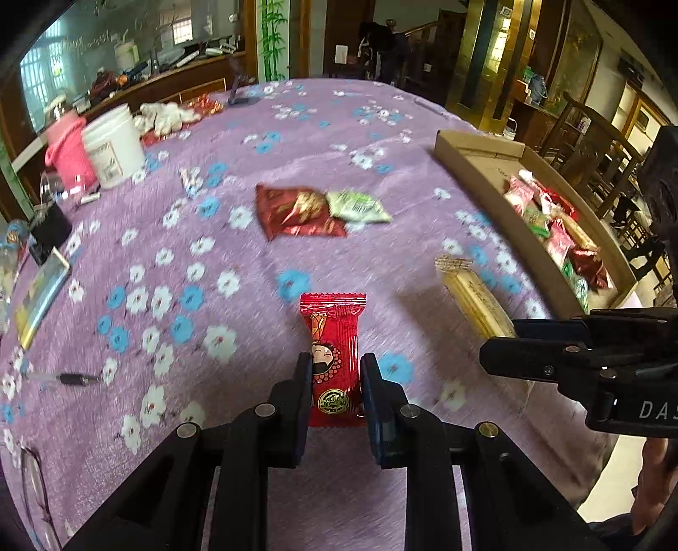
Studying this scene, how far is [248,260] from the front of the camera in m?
0.191

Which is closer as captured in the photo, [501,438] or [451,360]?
[501,438]

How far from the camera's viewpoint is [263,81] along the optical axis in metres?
0.961

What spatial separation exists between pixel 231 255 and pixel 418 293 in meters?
0.147

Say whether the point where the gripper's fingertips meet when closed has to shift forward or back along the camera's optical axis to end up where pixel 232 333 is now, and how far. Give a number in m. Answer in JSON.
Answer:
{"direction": "forward", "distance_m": 0.029}

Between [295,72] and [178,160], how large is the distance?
113.8 centimetres

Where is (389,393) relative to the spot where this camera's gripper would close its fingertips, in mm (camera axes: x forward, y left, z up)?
(-41, -20, -3)

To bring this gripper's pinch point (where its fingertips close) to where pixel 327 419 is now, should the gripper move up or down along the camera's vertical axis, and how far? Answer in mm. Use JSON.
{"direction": "down", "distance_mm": 21}

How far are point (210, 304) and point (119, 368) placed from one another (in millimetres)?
90

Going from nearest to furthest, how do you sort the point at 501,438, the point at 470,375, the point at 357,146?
the point at 501,438, the point at 470,375, the point at 357,146

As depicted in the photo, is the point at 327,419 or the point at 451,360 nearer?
the point at 327,419

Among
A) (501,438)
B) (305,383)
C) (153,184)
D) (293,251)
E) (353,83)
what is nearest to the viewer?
(501,438)

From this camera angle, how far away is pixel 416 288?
0.187m

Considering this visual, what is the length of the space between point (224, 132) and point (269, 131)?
0.077m

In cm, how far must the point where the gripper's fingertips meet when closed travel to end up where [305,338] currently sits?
3.6

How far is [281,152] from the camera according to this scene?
0.932 ft

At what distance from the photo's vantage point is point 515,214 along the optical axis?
204 millimetres

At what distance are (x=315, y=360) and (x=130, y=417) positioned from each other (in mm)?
138

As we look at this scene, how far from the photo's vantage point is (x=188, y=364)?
145 millimetres

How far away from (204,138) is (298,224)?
278 millimetres

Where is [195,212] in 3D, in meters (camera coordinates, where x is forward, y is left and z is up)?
(0.217, 0.135, 0.077)

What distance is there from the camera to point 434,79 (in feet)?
7.116

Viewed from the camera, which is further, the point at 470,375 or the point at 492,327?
the point at 470,375

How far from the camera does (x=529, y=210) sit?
0.250 m

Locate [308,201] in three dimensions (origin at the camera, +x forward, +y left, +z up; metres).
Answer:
(0.194, 0.021, 0.070)

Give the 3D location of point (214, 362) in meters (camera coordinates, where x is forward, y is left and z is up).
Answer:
(0.148, 0.076, -0.044)

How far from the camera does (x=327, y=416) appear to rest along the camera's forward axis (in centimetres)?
10.5
